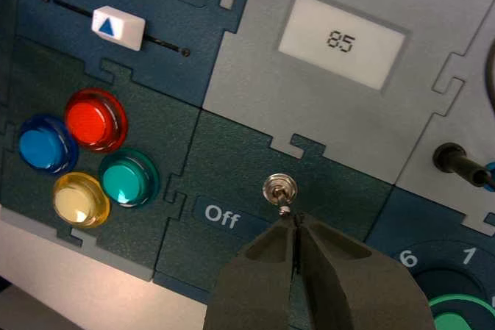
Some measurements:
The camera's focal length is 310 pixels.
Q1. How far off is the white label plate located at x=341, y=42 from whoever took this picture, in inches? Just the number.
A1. 5.3

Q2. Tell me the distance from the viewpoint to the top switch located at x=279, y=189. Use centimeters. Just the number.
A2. 15.5

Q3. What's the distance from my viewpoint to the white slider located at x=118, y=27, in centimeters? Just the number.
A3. 13.0

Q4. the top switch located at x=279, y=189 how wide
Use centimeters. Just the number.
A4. 1.8

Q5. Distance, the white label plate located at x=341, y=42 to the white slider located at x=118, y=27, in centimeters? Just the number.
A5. 9.4

